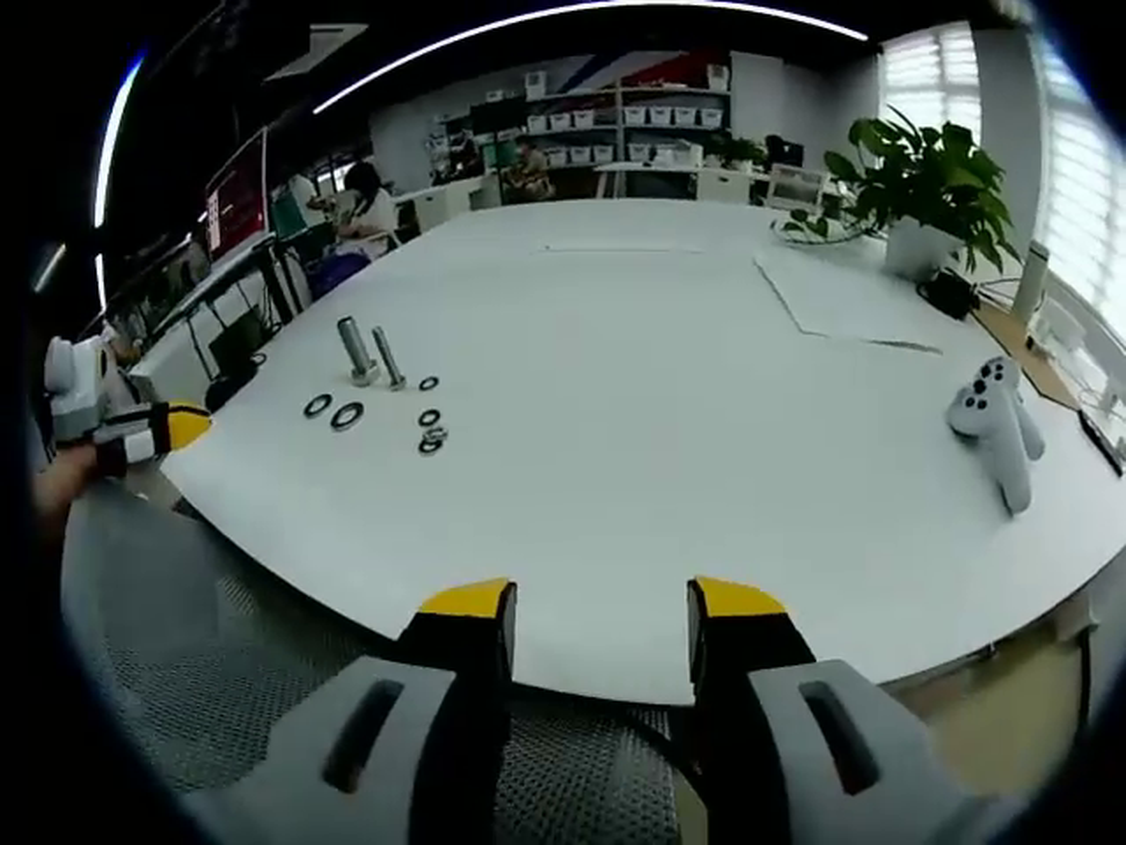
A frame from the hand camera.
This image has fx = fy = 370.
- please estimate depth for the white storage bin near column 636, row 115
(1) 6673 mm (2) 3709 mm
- 2
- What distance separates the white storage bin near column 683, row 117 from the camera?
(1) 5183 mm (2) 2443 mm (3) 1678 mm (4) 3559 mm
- 4
